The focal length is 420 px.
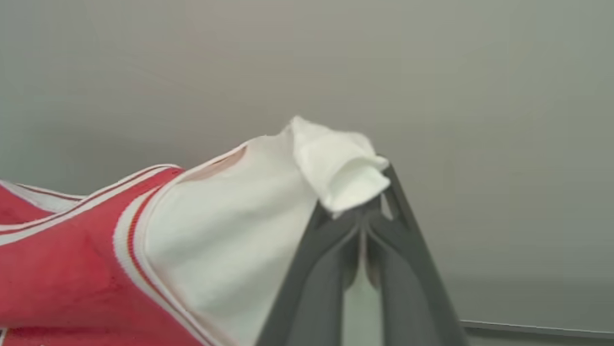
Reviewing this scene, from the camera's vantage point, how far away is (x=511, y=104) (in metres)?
0.280

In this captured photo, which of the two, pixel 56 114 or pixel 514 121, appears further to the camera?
pixel 56 114

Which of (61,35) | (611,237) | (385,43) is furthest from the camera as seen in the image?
(611,237)

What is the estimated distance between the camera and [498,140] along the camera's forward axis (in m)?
0.303

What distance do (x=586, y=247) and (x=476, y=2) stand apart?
0.892ft

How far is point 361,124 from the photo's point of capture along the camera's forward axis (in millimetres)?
314

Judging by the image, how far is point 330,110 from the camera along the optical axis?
0.310m

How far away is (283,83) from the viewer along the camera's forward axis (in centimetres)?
30.3

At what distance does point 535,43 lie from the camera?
247 mm

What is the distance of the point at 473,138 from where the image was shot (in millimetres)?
306

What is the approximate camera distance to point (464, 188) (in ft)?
1.139

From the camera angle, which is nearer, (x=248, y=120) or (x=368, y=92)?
(x=368, y=92)

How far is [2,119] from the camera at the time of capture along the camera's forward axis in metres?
0.381

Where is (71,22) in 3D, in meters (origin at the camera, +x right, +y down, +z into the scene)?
(-0.171, -0.110, 0.304)

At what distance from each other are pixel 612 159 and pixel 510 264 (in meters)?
0.151

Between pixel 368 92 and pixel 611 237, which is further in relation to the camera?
pixel 611 237

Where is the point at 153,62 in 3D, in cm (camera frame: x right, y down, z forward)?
(-11.3, -8.2, 31.2)

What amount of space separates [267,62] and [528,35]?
0.177m

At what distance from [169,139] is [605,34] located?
0.332 m

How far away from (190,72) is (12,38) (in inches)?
5.45

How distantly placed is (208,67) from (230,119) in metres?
0.046

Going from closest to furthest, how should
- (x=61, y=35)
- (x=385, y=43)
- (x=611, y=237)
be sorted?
(x=385, y=43) < (x=61, y=35) < (x=611, y=237)

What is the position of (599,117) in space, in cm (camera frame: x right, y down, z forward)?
(20.9, -3.8, 27.4)
